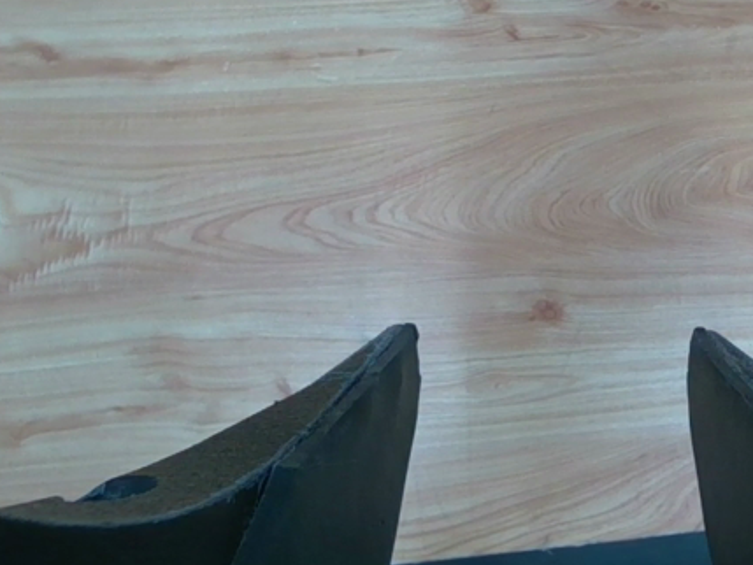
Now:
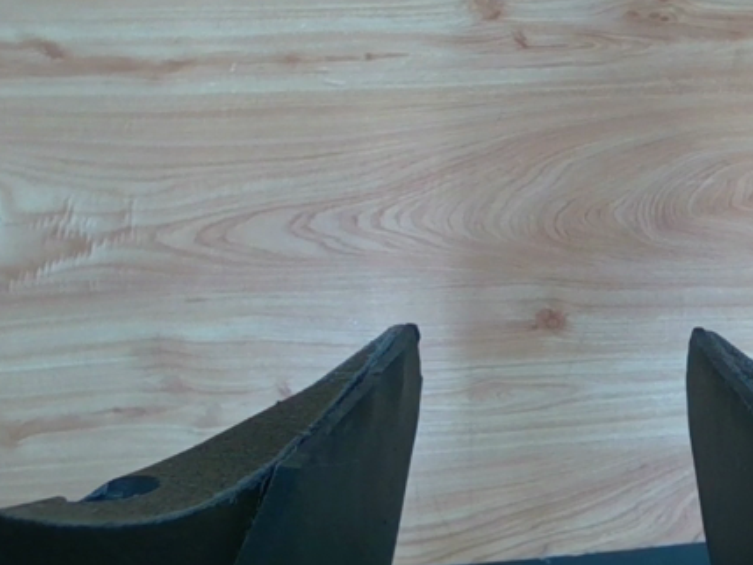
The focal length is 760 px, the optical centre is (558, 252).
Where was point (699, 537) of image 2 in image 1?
[700, 528]
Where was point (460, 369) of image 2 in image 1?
[458, 361]
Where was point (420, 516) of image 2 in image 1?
[421, 509]
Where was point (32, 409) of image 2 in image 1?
[34, 409]
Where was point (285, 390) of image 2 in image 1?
[284, 386]
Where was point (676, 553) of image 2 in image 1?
[678, 543]
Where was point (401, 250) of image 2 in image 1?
[396, 244]
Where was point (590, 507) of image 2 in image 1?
[591, 498]
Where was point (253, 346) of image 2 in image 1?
[251, 343]
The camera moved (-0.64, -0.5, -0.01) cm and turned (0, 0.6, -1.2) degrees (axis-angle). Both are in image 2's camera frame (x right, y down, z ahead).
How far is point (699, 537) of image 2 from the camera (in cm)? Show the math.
Match in image 1: (700, 528)
Lens distortion: small
Without the rotation = (700, 528) rotated by (0, -0.6, 1.2) degrees = (686, 530)
Disparity in x = 686 - 699 = -13 px
Pixels from centre = 686 - 558 = 128 px
Depth = (focal length · move right - pixels from centre · move ahead) / disparity = (760 · (-0.64) - 128 · (-0.01)) / (-13) = (-486.4 - (-1.28)) / (-13) = -485.12 / (-13) = 37.3 cm
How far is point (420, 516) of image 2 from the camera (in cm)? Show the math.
Match in image 1: (421, 509)
Lens distortion: small
Without the rotation = (421, 509) rotated by (0, -0.6, 1.2) degrees = (407, 506)
Disparity in x = 407 - 420 = -13 px
Pixels from centre = 407 - 558 = -151 px
Depth = (focal length · move right - pixels from centre · move ahead) / disparity = (760 · (-0.64) - (-151) · (-0.01)) / (-13) = (-486.4 - 1.51) / (-13) = -487.91 / (-13) = 37.5 cm
